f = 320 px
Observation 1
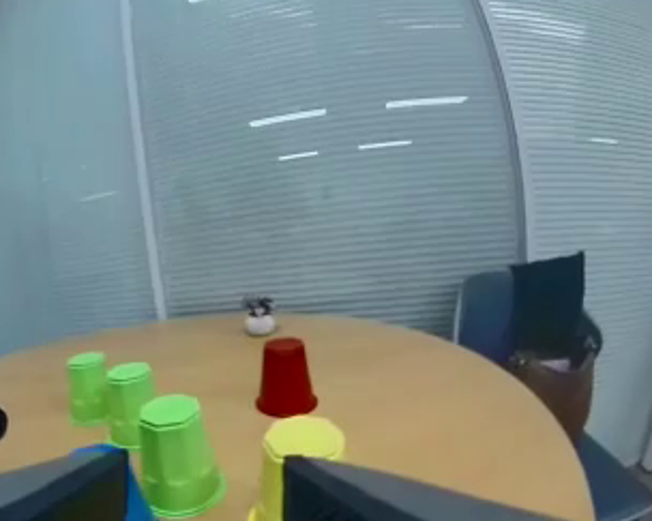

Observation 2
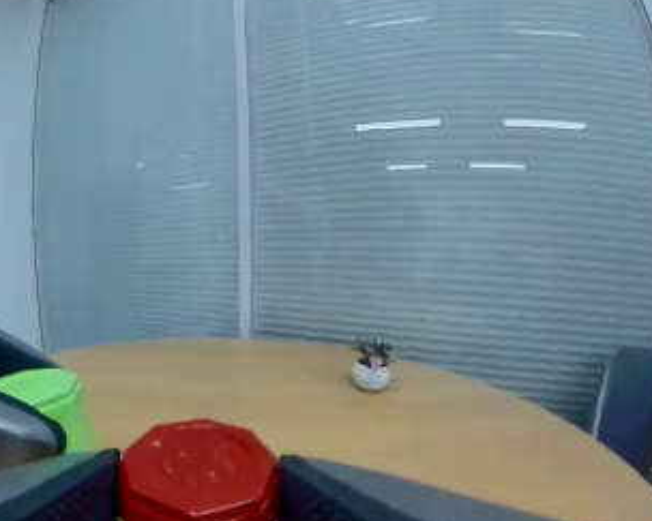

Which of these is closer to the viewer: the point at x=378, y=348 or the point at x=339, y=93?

The point at x=378, y=348.

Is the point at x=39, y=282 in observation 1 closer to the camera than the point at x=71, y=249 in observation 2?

Yes.

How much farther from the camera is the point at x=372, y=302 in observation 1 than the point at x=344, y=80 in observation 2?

15 centimetres.

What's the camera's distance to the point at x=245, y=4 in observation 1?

~86 centimetres.

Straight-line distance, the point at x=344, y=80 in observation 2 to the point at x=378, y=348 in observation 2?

~63 centimetres.

